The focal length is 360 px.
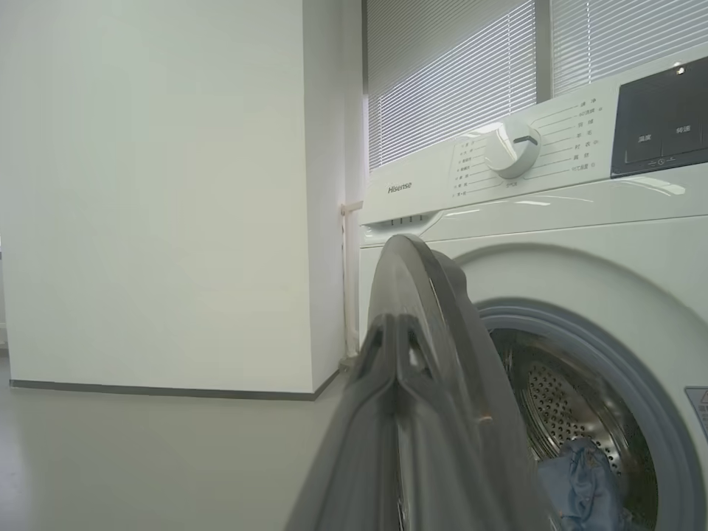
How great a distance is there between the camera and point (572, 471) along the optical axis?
17.24 inches

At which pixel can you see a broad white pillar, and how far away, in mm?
(157, 199), 2027 mm

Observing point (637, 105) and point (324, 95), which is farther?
point (324, 95)

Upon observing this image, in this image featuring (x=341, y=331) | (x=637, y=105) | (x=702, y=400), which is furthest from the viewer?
(x=341, y=331)

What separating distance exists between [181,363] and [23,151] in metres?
1.371

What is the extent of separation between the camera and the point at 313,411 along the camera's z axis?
1.841 m

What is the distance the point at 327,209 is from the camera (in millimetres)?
2003

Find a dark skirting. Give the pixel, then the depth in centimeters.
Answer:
(164, 391), 207.9 centimeters

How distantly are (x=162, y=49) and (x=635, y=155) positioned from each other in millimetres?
2295

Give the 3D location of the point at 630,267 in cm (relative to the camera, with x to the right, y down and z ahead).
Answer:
(22.0, 0.1, 27.1)

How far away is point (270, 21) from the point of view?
1.838 meters

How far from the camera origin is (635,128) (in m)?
0.282

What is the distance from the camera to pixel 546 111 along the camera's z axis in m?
0.357

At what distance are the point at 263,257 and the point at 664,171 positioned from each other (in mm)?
1835

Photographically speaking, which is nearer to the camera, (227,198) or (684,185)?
(684,185)

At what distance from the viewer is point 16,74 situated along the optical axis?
72.63 inches

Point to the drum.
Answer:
[562, 397]

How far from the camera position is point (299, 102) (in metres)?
1.867

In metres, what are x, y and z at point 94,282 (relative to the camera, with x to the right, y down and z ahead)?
(-1.457, 0.102, 2.129)

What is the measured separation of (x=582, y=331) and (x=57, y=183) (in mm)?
2627
